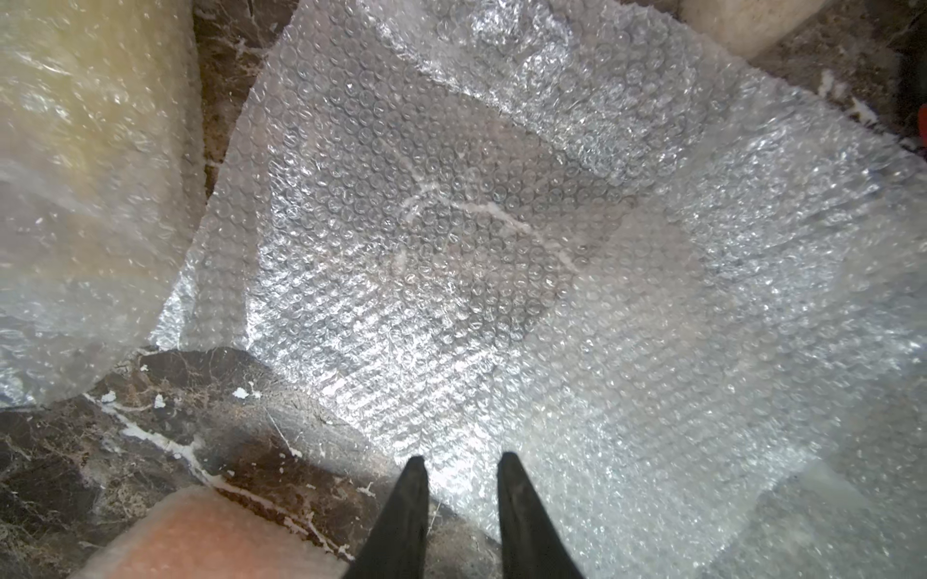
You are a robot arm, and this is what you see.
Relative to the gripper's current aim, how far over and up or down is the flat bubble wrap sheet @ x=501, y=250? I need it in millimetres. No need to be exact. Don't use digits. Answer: Twenty-five millimetres to the right; twelve millimetres up.
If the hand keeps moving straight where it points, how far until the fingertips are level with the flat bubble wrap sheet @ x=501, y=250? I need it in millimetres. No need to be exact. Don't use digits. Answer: One hundred forty-two millimetres.
